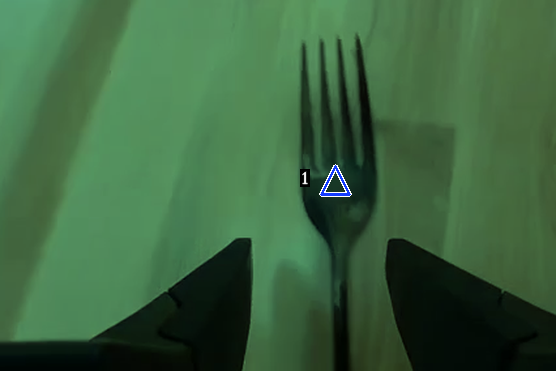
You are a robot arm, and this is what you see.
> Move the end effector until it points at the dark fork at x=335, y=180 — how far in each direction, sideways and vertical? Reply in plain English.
Lining up the fingers on the dark fork at x=335, y=180 means moving them 0.8 cm right and 0.9 cm up.
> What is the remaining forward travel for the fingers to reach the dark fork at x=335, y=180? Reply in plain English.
The dark fork at x=335, y=180 lies ahead of the gripper tips, along the gripper axis, by 3.3 cm.
